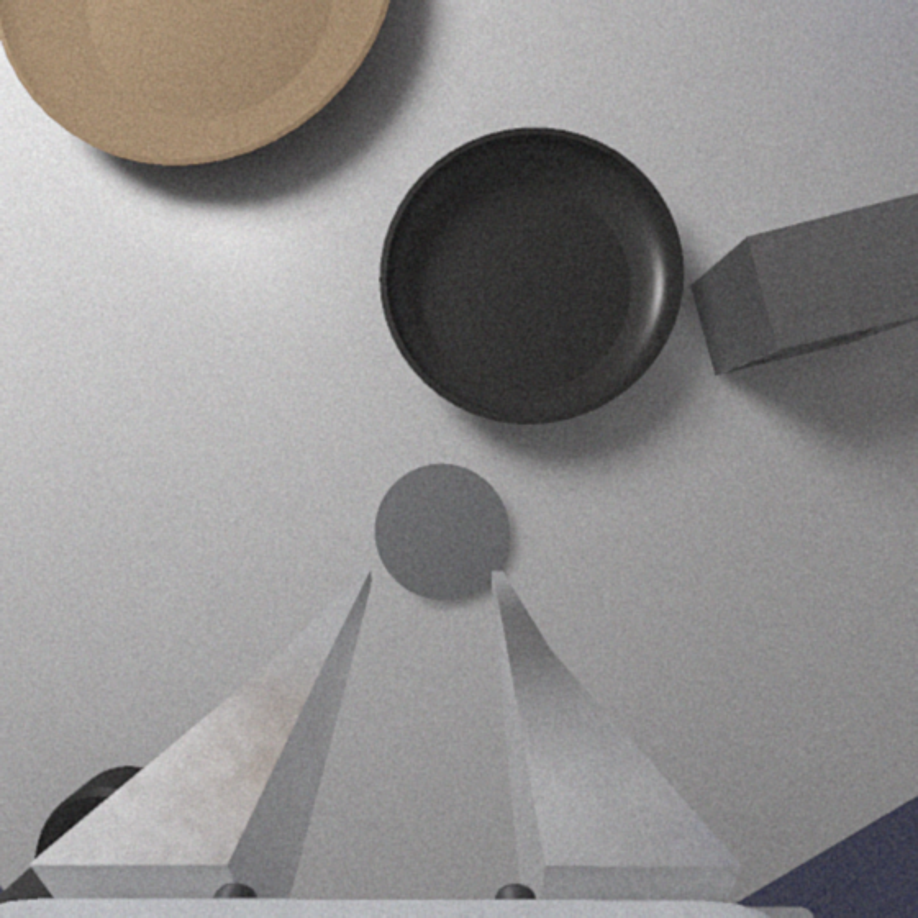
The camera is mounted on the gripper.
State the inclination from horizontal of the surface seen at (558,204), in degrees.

0°

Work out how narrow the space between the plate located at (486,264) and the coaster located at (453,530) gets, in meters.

0.036 m

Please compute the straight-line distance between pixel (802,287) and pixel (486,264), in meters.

0.174 m

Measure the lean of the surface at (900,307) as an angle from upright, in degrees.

90°

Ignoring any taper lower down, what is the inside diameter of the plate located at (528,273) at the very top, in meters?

0.177 m

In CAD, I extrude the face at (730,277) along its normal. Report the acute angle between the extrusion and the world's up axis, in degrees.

90°

